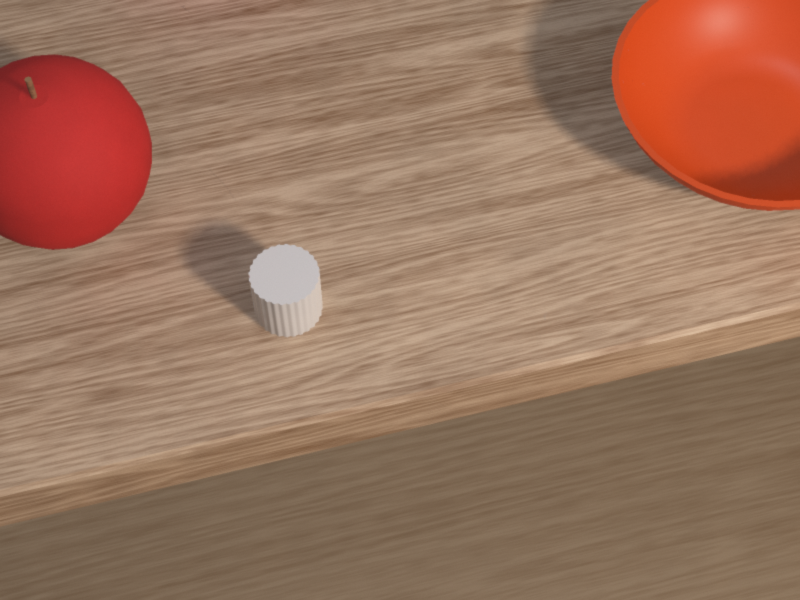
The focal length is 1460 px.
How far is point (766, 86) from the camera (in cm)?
64.4
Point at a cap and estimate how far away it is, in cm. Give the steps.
Location: (286, 290)
Edge pixels: (281, 245), (290, 335)
Apparent size = sqrt((290 - 281)^2 + (335 - 245)^2) = 90 px
Real size: about 3.6 cm
Distance from the camera = focal length * real size / apparent size = 1460 * 3.6 / 90 = 58.4 cm
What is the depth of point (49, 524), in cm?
122.3
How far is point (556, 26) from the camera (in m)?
0.667
